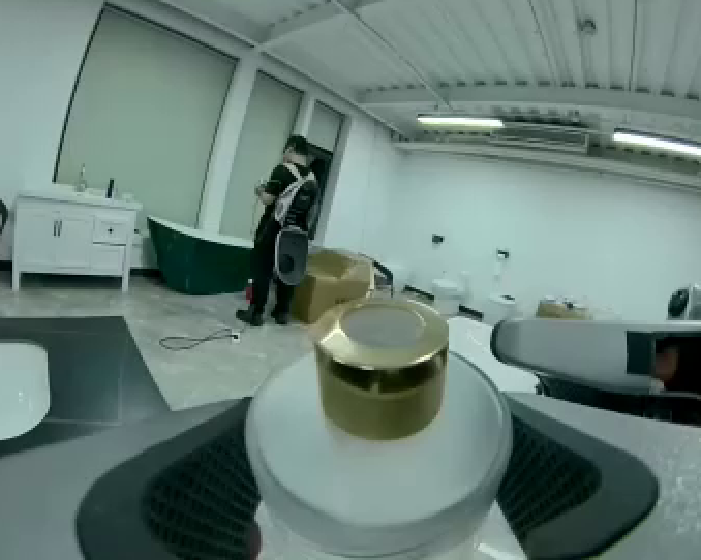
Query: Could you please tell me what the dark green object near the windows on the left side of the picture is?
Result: It is a bathtub.
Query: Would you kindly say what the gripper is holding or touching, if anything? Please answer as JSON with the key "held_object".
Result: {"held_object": "frosted container with a gold cap"}
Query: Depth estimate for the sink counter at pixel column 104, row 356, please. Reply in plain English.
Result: Somewhere near 55 centimetres.
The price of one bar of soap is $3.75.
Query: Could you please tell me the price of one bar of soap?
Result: One bar of soap costs $3.75.
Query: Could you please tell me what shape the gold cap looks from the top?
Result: The gold cap looks round from the top.
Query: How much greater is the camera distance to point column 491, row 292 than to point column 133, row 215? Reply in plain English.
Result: Approximately 216 centimetres.
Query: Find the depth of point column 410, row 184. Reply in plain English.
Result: 544 centimetres from the camera.
